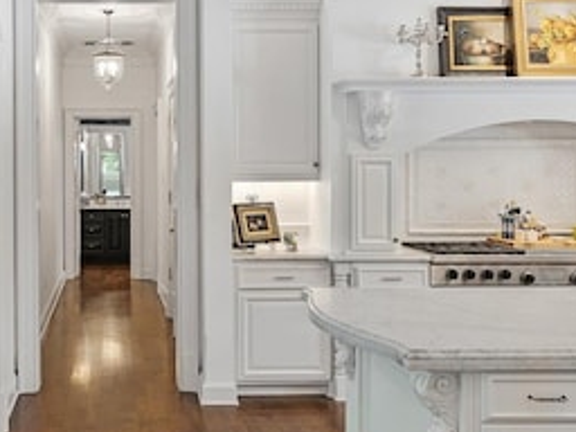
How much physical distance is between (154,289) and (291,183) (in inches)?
165

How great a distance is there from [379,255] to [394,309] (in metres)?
2.10

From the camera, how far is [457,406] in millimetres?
2574

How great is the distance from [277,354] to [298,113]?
153cm

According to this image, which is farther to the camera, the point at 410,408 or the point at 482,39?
the point at 482,39

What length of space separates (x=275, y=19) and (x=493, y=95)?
1430mm

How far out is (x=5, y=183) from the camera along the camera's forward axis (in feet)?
14.6

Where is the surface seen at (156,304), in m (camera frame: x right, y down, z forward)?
(-1.37, 0.92, 8.25)

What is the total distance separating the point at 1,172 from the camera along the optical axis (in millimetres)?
4301

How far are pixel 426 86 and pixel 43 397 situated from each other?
3045mm

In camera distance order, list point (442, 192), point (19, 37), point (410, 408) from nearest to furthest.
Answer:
1. point (410, 408)
2. point (19, 37)
3. point (442, 192)

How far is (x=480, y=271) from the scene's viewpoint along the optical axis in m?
5.01

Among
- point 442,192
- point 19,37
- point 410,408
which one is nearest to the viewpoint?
point 410,408

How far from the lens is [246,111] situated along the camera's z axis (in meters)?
5.18

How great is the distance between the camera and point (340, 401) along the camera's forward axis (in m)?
5.12

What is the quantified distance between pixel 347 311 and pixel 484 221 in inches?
116

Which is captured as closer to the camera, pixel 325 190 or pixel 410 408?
pixel 410 408

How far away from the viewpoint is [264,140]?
17.1 feet

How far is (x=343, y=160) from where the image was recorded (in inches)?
204

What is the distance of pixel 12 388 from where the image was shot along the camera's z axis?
466 cm

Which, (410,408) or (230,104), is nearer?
(410,408)

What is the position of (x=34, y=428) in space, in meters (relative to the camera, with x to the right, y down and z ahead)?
(-1.39, 1.17, 4.31)

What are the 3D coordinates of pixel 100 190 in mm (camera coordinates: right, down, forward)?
(-2885, -388, 12037)
